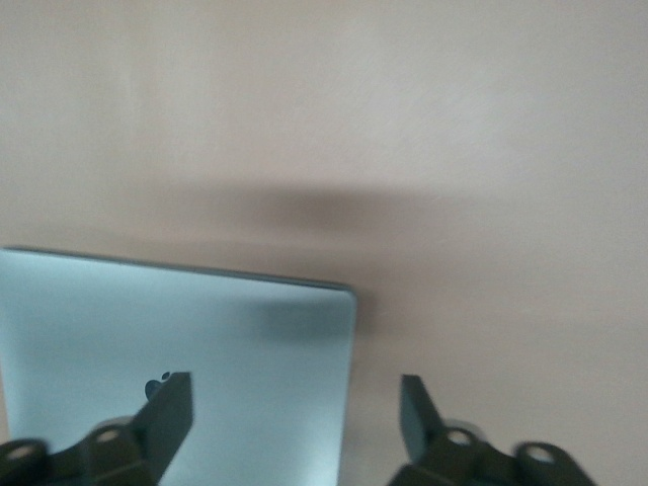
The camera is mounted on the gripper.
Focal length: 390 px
how far r the fingers from the lid at <204, 334>
1. 65 mm
2. 286 mm
3. 174 mm
4. 106 mm
3
